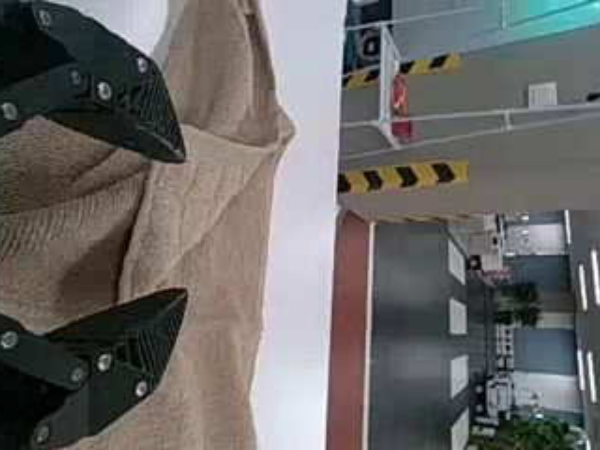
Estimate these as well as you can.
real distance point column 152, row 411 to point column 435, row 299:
5.4 meters
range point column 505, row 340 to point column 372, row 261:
11.5 meters
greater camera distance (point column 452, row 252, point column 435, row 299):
Point column 452, row 252
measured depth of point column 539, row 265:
12.3 meters
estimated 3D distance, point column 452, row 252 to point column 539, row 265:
7.6 meters
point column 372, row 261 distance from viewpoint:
3.2 meters
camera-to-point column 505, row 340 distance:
12.4 meters
